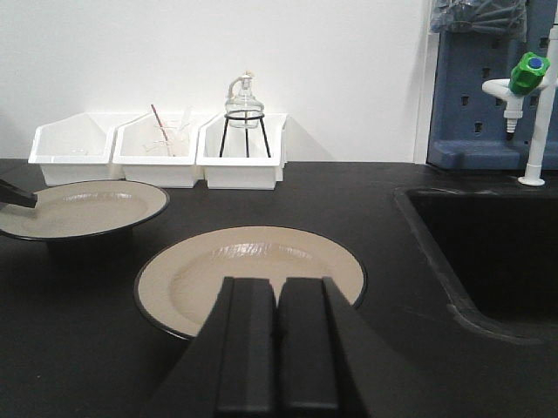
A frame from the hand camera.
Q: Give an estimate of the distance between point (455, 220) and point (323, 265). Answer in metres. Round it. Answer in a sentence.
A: The Euclidean distance from point (455, 220) to point (323, 265) measures 0.43 metres.
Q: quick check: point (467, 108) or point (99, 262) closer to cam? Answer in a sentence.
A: For point (467, 108) versus point (99, 262), closer to the camera is point (99, 262).
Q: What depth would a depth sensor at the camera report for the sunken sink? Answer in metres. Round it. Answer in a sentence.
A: From the lens, the sunken sink is about 0.77 metres away.
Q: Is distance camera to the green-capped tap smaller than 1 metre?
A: yes
